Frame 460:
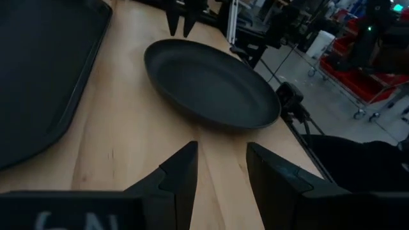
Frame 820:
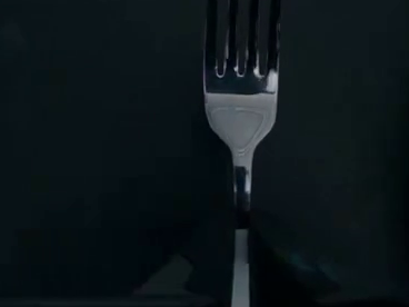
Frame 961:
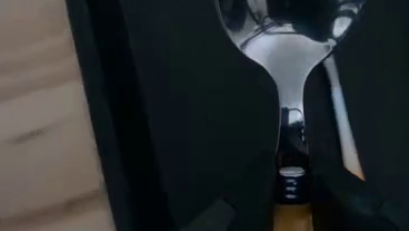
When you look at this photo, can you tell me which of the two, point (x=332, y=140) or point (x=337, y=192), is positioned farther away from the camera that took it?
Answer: point (x=332, y=140)
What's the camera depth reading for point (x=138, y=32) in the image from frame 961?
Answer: approximately 202 millimeters
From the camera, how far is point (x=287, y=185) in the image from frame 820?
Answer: approximately 123 millimeters
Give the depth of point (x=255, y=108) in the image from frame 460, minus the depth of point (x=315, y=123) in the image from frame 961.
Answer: 209 millimeters
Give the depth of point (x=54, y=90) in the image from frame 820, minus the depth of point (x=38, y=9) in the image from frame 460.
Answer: -241 millimeters
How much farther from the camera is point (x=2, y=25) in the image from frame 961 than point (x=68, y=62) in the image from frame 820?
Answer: 88 millimeters
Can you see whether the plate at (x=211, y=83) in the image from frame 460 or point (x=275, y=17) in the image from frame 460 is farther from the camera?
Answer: point (x=275, y=17) in the image from frame 460
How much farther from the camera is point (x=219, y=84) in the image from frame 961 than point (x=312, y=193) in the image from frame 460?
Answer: 134 millimeters
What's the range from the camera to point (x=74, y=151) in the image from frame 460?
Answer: approximately 200 millimeters
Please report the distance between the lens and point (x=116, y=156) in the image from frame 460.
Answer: approximately 214 millimeters
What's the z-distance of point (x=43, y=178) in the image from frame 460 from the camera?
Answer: approximately 172 millimeters
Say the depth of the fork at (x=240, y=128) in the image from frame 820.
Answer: approximately 106 millimeters
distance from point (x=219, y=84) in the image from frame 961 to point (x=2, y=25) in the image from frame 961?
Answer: approximately 119 millimeters
